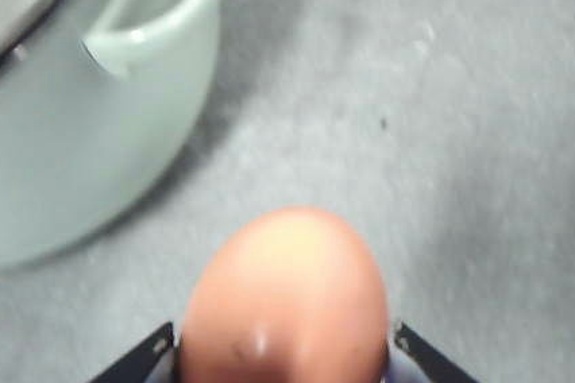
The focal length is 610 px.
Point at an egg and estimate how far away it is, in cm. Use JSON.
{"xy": [281, 344], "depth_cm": 10.7}
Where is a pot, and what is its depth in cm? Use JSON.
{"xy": [30, 66], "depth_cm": 20.1}
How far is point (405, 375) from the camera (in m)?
0.11
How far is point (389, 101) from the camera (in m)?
0.32
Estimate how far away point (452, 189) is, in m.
0.30
